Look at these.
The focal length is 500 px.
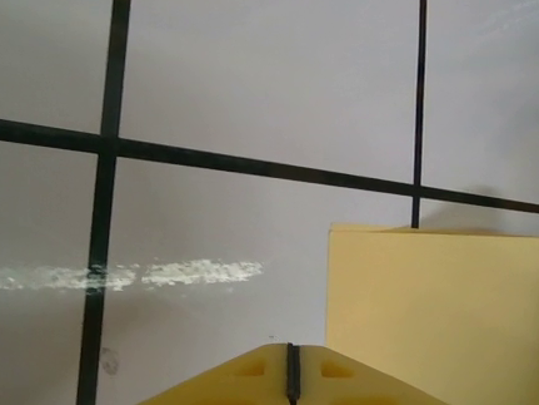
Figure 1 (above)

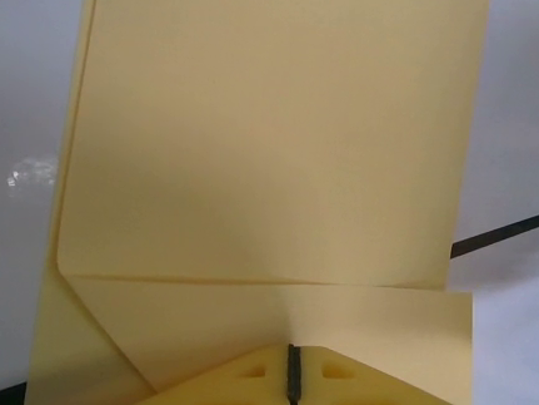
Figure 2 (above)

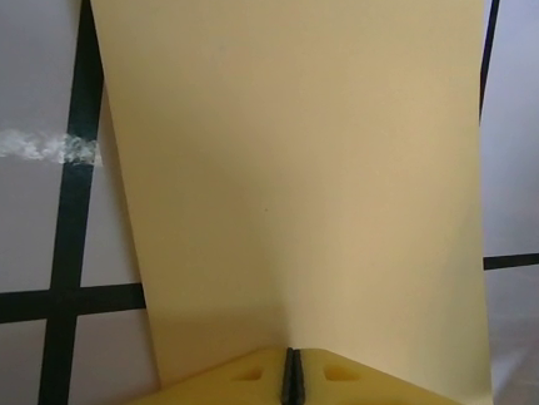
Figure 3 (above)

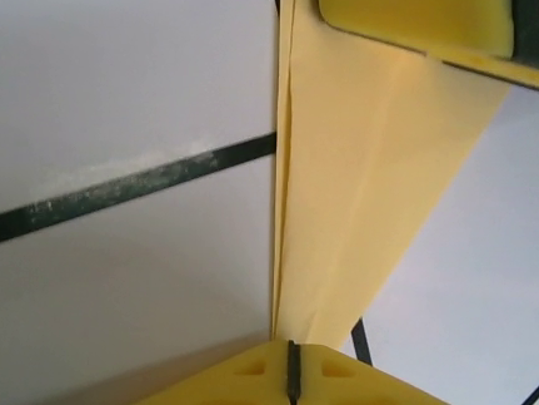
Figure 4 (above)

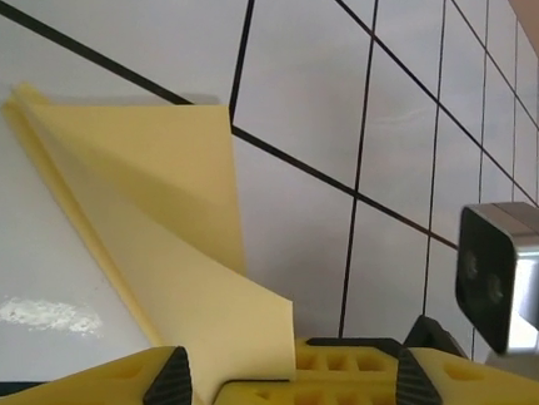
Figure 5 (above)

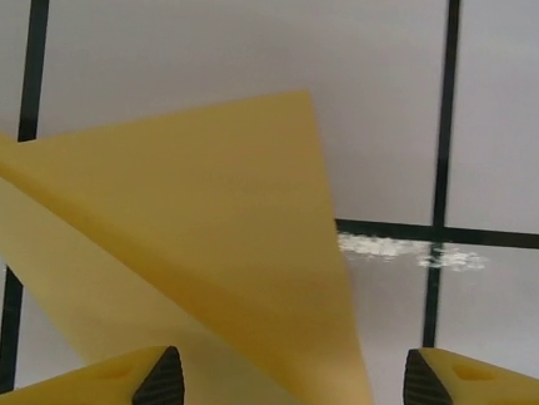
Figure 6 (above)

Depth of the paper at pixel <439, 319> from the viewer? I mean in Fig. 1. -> 0.158 m.
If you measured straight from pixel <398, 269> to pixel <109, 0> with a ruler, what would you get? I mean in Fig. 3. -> Just about 0.082 m.
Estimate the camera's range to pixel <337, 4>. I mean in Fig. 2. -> The depth is 0.095 m.
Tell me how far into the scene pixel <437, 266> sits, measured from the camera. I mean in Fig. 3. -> Roughly 0.124 m from the viewpoint.
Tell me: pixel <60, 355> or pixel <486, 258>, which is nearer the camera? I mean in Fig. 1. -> Should be pixel <60, 355>.
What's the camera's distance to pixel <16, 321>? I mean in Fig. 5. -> Approximately 0.138 m.
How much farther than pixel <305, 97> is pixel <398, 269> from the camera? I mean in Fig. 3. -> Around 0.026 m, I think.
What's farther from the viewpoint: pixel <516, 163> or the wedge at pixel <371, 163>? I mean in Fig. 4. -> pixel <516, 163>
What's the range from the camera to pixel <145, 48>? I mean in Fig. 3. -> About 0.068 m from the camera.
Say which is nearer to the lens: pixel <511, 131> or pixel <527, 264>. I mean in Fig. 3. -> Should be pixel <511, 131>.
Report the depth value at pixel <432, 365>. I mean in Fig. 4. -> Around 0.123 m.
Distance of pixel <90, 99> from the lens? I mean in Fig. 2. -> I'd estimate 0.070 m.
